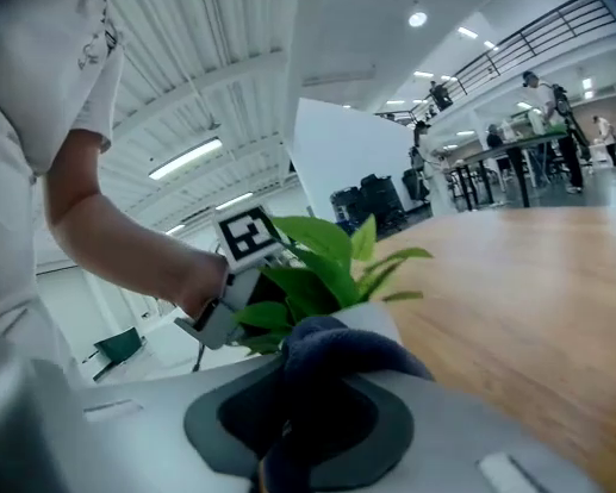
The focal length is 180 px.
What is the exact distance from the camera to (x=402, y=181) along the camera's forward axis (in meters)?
4.183

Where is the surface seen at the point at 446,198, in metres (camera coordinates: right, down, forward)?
(2.048, -0.760, 2.291)

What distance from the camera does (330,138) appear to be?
3.608 metres

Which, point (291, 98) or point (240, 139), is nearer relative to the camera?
point (291, 98)

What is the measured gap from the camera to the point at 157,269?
0.555 feet

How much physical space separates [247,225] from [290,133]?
11.771ft

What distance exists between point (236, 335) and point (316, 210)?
3380 mm

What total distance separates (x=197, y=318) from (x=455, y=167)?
11.626ft

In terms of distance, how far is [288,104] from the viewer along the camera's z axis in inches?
89.43

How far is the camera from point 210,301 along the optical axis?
0.576ft

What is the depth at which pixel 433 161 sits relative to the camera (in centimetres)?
235.3

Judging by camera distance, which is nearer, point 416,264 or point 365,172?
point 416,264

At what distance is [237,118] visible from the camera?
2.446 meters

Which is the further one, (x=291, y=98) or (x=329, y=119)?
(x=329, y=119)

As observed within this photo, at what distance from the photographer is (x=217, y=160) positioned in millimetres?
3303

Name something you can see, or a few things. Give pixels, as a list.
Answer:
- cloth (335,349)

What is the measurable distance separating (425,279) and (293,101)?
2.911 meters

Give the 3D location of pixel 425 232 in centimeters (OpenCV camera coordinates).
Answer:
(50.9, -6.8, 70.2)
